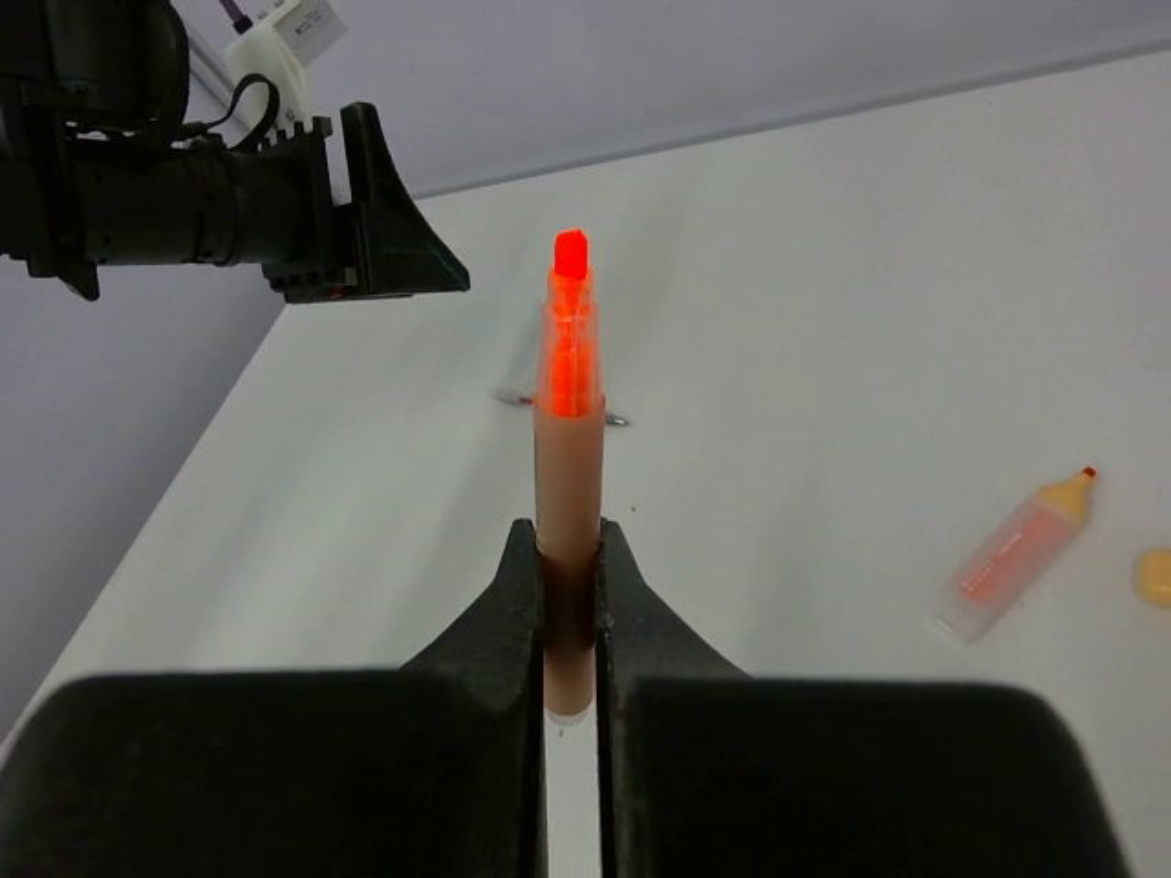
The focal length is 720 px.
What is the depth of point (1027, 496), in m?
0.34
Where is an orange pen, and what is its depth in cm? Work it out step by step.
Position in the image: (571, 403)
Endpoints: (537, 474), (601, 474)
Size in pixels = 601 − 537 = 64 px
True size ≈ 1.0 cm
Depth = focal length × true size ÷ size in pixels = 720 × 1.0 ÷ 64 = 11.2 cm
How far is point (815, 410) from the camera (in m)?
0.42
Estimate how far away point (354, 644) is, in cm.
49.4
